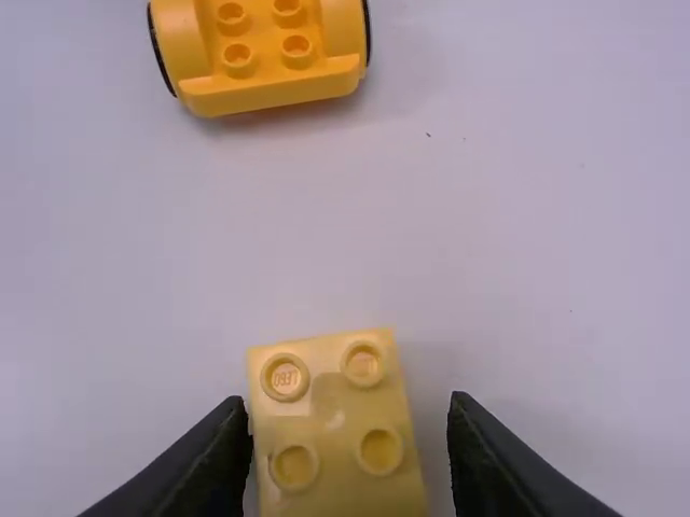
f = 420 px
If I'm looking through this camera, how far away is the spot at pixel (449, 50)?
about 0.146 m
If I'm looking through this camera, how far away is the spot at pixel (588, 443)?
about 0.102 m
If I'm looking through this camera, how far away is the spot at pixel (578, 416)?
about 0.104 m
